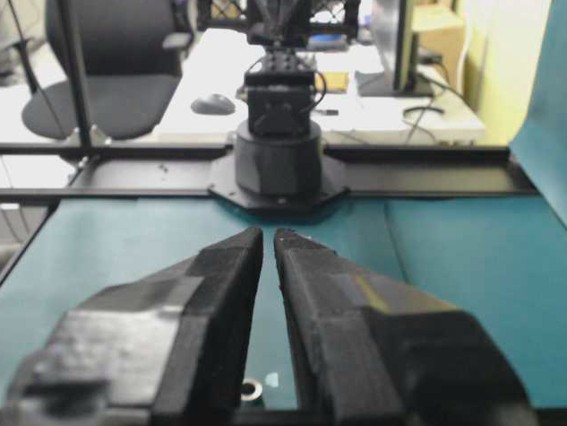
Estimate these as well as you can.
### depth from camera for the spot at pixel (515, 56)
1.504 m

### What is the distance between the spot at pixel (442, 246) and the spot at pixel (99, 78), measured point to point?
1.530 m

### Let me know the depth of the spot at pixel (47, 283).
0.540 m

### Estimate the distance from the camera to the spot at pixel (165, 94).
1.723 m

